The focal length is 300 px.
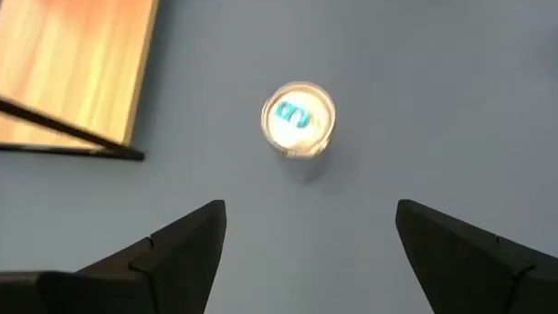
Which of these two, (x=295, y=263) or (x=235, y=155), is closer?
(x=295, y=263)

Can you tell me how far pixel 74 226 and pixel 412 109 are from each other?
0.405 metres

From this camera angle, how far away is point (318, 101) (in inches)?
7.82

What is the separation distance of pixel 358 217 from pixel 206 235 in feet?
0.809

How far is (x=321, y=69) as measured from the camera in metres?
0.353

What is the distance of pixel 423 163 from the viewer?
1.034 feet

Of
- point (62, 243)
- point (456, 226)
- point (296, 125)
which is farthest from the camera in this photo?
point (62, 243)

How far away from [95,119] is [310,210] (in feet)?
0.807

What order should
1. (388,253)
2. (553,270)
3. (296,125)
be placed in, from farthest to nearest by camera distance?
(388,253) > (296,125) > (553,270)

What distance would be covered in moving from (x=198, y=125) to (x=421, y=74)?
26.7 cm

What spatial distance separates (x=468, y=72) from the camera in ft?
1.109

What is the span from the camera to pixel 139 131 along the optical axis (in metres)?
0.353

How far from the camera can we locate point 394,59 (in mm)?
349

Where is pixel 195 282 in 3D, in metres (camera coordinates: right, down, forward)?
(-0.023, 0.034, 0.080)

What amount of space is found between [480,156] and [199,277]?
0.333 meters

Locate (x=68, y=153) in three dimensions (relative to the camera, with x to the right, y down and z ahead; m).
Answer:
(-0.250, -0.004, 0.352)

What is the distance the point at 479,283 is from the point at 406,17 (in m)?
0.375

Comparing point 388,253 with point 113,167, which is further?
point 113,167

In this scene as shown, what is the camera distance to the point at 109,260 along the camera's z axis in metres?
0.064

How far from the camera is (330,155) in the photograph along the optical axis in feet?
1.073

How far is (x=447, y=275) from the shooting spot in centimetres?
7.7

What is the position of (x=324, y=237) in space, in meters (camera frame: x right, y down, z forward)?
(0.047, 0.084, 0.305)

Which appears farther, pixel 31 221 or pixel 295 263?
pixel 31 221
